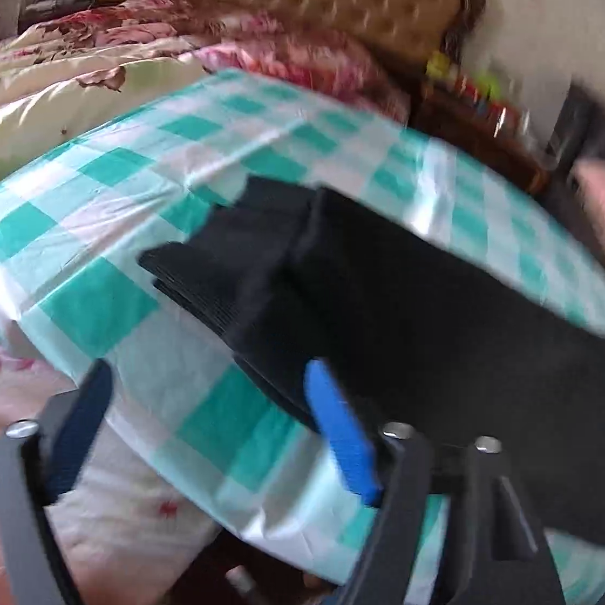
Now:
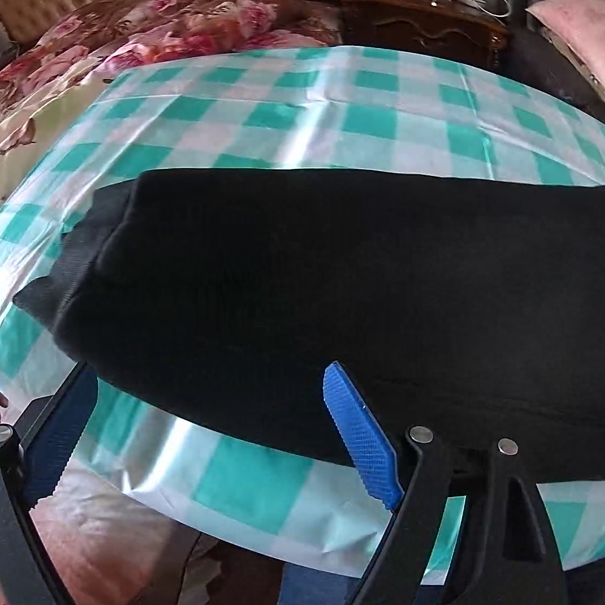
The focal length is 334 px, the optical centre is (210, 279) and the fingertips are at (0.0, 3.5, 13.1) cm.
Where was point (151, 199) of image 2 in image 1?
[334, 215]
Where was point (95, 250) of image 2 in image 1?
[284, 242]
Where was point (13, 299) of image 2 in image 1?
[139, 255]
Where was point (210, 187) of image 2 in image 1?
[377, 228]
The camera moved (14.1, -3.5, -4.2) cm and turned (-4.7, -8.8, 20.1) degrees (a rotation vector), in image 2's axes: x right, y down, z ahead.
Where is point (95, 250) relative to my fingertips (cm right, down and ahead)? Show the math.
Same point in image 1: (284, 242)
Lens distortion: small
Without the rotation = (284, 242) rotated by (4.7, 8.8, -20.1) degrees = (317, 178)
Parallax in x = 317 - 95 = 222 px
Pixels from centre = 317 - 210 = 107 px
Depth = (focal length · move right - pixels from centre · move ahead) / parallax = (334 · 14.1 - 107 · (-4.2)) / 222 = (4709.4 - (-449.4)) / 222 = 5158.8 / 222 = 23.2 cm
Right of the camera ≈ -8.4 cm
Down from the camera ≈ -2.1 cm
Offset = (right, down, depth) - fingertips = (-8.4, -2.1, 23.2) - (0.0, 3.5, 13.1) = (-8.4, -5.6, 10.1) cm
Between the fingers? no
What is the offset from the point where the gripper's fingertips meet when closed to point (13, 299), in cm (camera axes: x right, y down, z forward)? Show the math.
Same point in image 1: (139, 255)
Lens distortion: too large to triangulate
Depth by eye ≈ 24.9 cm
Right of the camera ≈ -16.8 cm
Down from the camera ≈ 1.8 cm
Offset = (right, down, depth) - fingertips = (-16.8, 1.8, 24.9) - (0.0, 3.5, 13.1) = (-16.8, -1.7, 11.8) cm
Between the fingers? no
